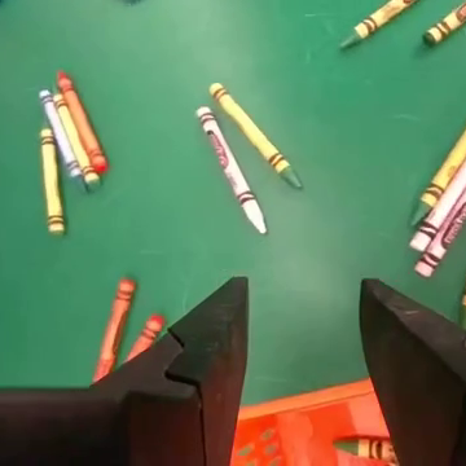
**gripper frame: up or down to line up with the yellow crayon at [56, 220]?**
down

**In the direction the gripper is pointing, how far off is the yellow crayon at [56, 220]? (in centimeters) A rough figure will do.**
17

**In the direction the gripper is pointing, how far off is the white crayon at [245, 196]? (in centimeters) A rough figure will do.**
15

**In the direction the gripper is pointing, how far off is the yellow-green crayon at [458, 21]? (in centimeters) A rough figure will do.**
17

